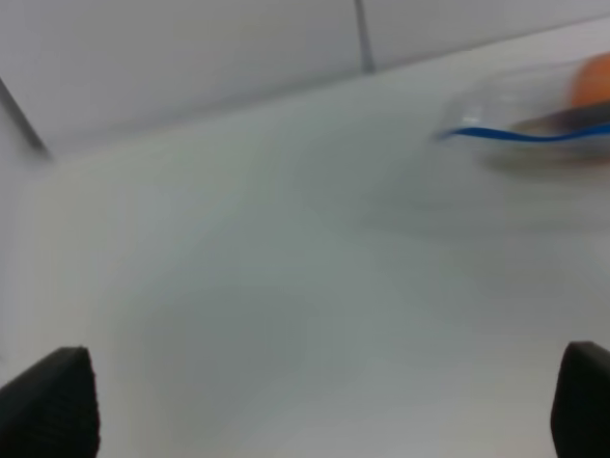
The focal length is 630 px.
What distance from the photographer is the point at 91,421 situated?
0.122m

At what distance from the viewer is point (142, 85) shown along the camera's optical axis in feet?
2.296

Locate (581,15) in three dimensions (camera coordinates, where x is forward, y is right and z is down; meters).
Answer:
(0.773, 0.336, -0.260)

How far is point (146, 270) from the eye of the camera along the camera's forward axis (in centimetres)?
59.1

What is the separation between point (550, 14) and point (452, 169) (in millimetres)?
291

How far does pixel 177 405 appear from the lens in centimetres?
49.2

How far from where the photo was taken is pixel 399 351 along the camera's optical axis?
0.493m

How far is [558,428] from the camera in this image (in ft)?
0.397

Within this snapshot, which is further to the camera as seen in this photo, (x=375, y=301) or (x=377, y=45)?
(x=377, y=45)

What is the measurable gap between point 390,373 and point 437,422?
50mm

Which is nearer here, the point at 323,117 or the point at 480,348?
the point at 480,348

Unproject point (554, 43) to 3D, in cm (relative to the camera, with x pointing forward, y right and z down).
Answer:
(76.1, 29.9, -22.2)

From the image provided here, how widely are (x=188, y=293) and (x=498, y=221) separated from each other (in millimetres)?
285

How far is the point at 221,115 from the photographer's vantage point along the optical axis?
0.742 meters

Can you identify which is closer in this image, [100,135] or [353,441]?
[353,441]

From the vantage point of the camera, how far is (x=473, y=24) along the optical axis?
0.753 metres

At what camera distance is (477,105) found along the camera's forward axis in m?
0.678

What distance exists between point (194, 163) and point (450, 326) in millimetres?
338

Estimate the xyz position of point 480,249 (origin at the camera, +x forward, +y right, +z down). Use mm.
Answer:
(545, 153, 18)

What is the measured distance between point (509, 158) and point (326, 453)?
0.338 meters

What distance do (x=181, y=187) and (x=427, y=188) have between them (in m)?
0.256
